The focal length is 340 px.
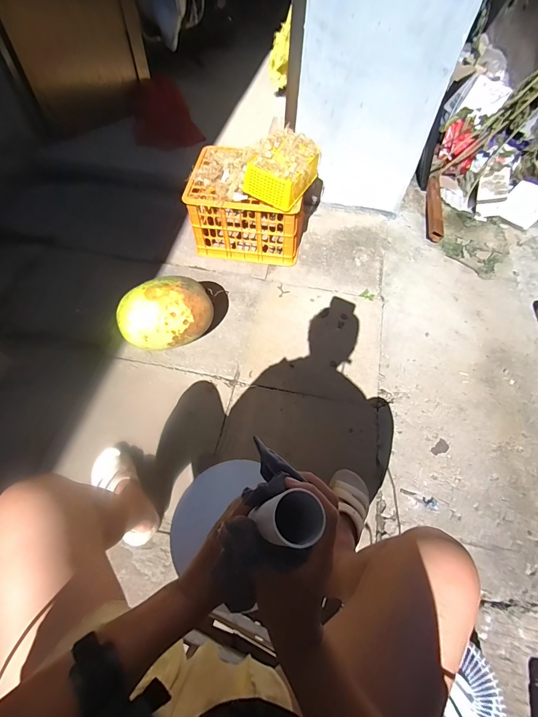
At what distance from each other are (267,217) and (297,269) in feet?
0.830

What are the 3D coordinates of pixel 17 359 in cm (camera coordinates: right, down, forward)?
(-91.4, 0.4, 122.3)

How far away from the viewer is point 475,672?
27.15 inches

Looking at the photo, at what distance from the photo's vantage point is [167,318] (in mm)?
1071

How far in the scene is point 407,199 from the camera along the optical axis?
1.763m

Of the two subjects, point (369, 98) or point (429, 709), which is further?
point (369, 98)

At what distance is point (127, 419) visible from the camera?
42.96 inches

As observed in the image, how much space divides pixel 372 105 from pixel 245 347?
3.444 feet

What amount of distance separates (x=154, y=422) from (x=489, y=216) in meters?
1.872

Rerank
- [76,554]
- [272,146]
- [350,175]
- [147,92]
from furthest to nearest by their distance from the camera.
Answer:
[147,92], [350,175], [272,146], [76,554]

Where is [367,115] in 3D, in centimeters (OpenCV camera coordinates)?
(38.8, -95.7, 132.2)

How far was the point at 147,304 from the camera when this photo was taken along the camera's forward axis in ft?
3.482

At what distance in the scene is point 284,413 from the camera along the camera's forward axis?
3.736 feet

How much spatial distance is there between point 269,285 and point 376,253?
0.522 metres

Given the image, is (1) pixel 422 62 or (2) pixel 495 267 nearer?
(1) pixel 422 62

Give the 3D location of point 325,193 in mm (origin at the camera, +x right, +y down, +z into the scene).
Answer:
(269, -789, 1607)

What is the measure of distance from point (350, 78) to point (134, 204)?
141.3 cm

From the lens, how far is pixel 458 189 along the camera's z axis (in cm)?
181.1

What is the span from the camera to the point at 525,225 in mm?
1655

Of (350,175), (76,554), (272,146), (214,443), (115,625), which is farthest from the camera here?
(350,175)

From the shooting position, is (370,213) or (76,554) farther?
(370,213)

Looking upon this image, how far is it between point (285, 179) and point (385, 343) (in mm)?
695

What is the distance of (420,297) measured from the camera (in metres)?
1.444
